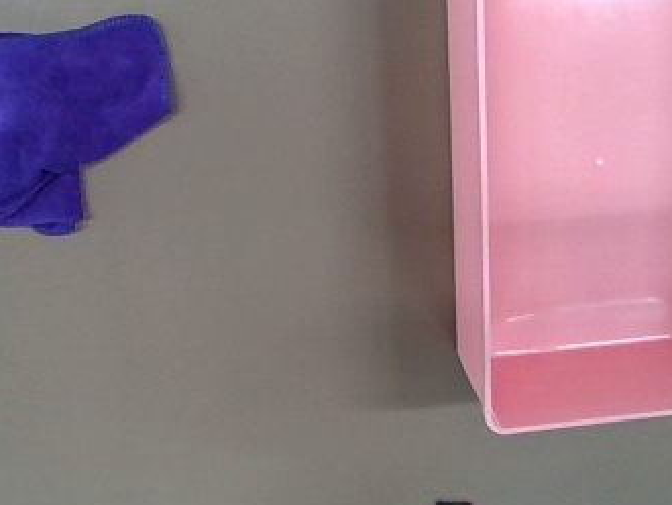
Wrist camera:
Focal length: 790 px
Find the depth of the empty pink bin @ [471, 184]. No need to be exact. Don't use digits.

five hundred thirty-seven millimetres

How far is the point at [275, 493] from where the picture was taken? No need to be exact. Don't use digits.

six hundred fifty-eight millimetres

Give me the depth of the point at [117, 341]. No need to be exact. Don't use digits.

six hundred three millimetres

Which of the point at [473, 45] and the point at [611, 404] is at the greater distance from the camera?

the point at [611, 404]

Find out if the point at [106, 184] is farther than 1000 millimetres from the camera

no

What is the distance between the camera and the point at [176, 326]? No need to be exact. Don't use digits.

six hundred six millimetres

I'd like the distance from the camera to the point at [60, 149]. No need to be exact. Don't use digits.

five hundred thirty-three millimetres

